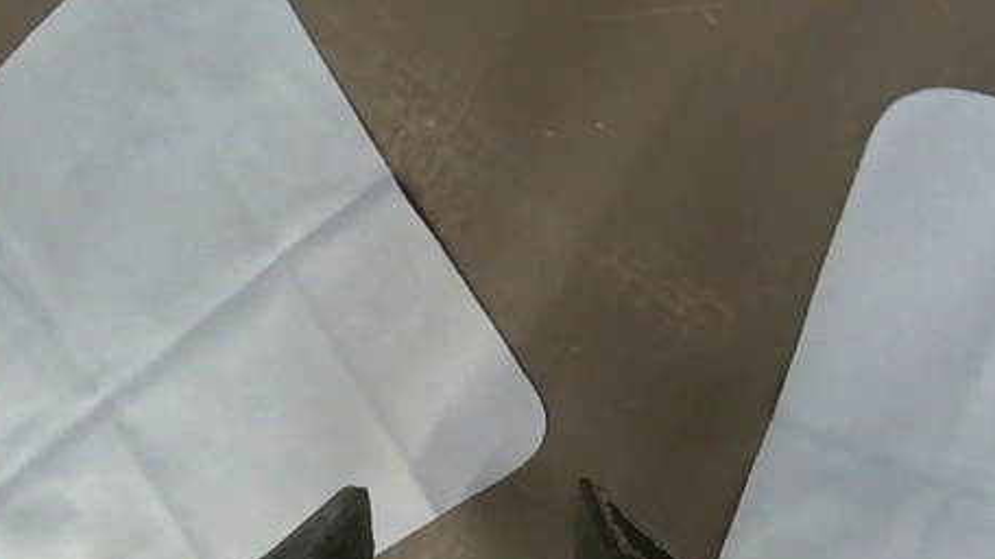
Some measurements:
Relative to the hand, does the cloth seen at (149, 300) fall on the left or right?

Left

How much more forward travel do the fingers need to be level with the cloth seen at (149, 300)?

5.4 cm

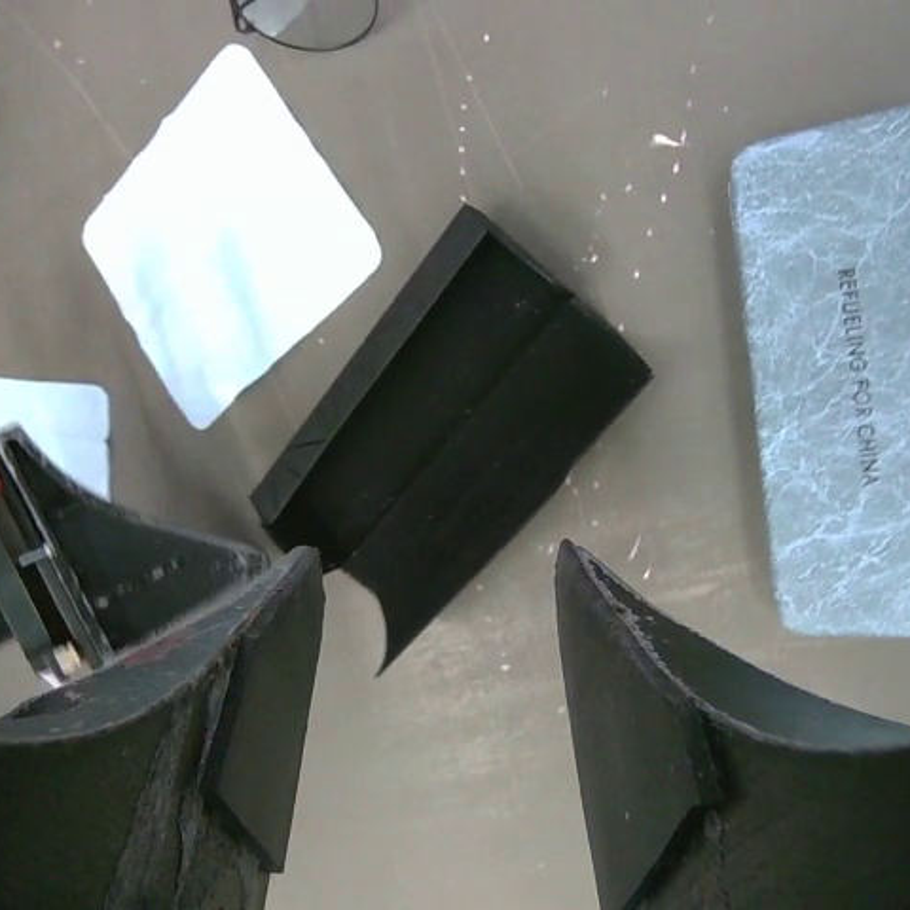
Relative to the hand, does the light blue cloth seen at (228, 241) fall on the left or right?

Left

How much more forward travel do the fingers need to be level with the light blue cloth seen at (228, 241)?

23.5 cm

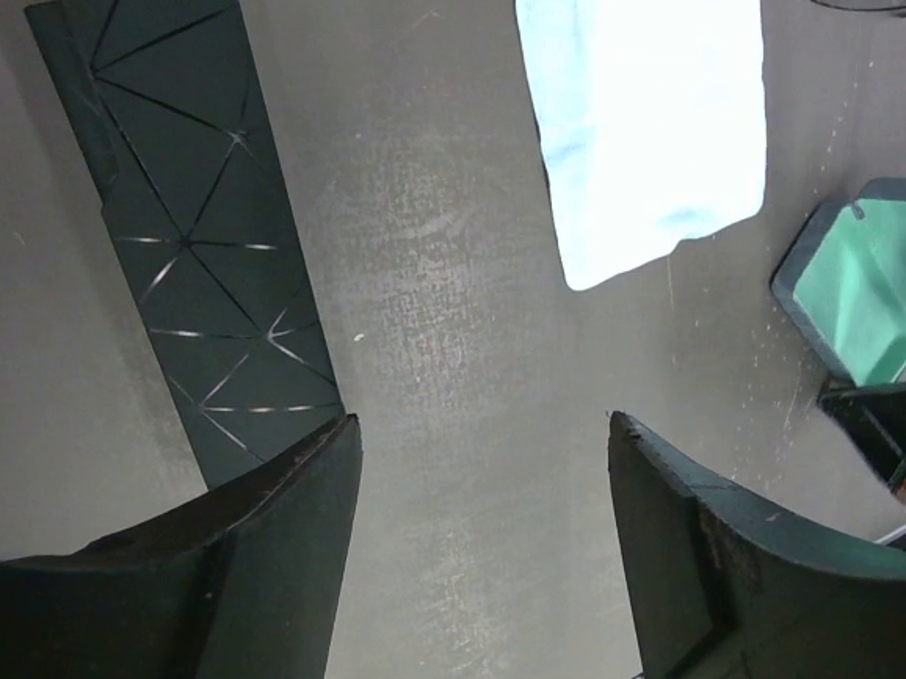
Relative to the hand, does the light blue cloth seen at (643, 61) fall on the left or right?

Right

How much more forward travel do the fingers need to be level with the light blue cloth?

20.0 cm

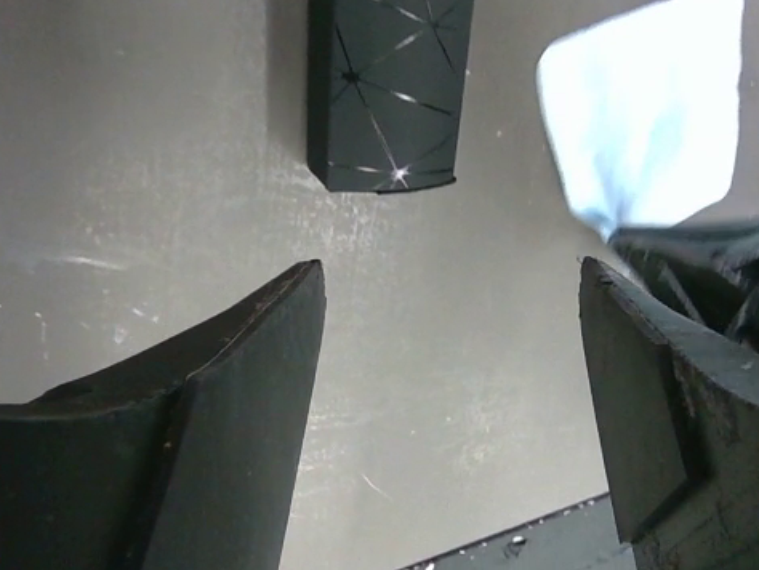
Relative to the hand, does the light blue cloth seen at (638, 90) fall on the left or right?

Right

How much more forward travel do the fingers need to be level with the light blue cloth seen at (638, 90)?

16.7 cm

